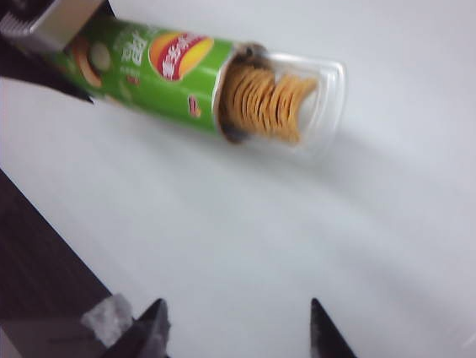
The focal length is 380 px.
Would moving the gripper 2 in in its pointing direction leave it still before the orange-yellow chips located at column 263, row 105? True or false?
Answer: True.
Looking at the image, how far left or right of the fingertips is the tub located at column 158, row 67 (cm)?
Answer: 6.4 left
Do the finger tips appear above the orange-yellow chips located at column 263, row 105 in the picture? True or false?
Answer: False.
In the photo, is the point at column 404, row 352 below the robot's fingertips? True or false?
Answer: True.
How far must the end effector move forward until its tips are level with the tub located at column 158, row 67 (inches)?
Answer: 6.4
